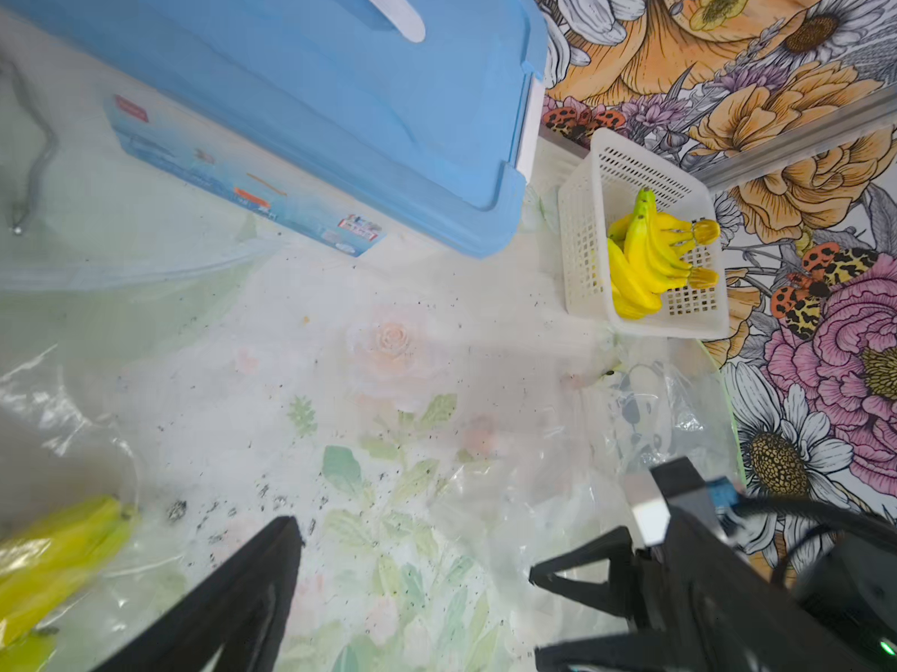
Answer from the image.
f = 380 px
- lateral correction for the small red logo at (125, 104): left
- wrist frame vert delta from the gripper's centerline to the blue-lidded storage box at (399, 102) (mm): up 97
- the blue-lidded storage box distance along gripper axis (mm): 214
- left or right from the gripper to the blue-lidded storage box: left
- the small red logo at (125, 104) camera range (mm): 216
